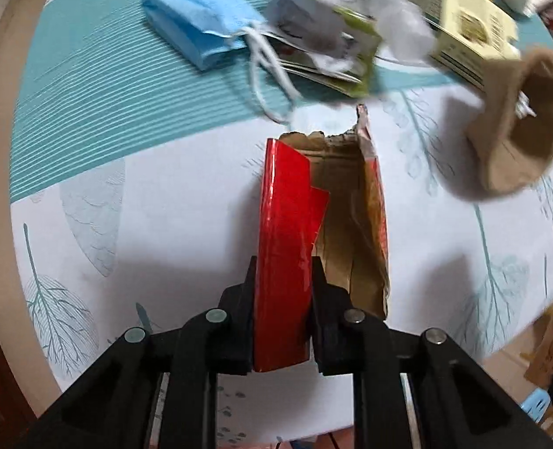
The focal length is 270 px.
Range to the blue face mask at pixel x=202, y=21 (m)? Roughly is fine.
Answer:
0.12 metres.
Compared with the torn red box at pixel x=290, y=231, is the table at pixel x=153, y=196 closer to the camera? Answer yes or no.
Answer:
No.
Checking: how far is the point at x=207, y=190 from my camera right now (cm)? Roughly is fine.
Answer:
14 centimetres.
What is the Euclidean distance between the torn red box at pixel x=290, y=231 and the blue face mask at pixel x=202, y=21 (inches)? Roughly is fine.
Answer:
5 inches.
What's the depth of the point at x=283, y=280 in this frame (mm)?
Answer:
86 millimetres.
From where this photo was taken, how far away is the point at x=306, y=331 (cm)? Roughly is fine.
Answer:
9 centimetres.
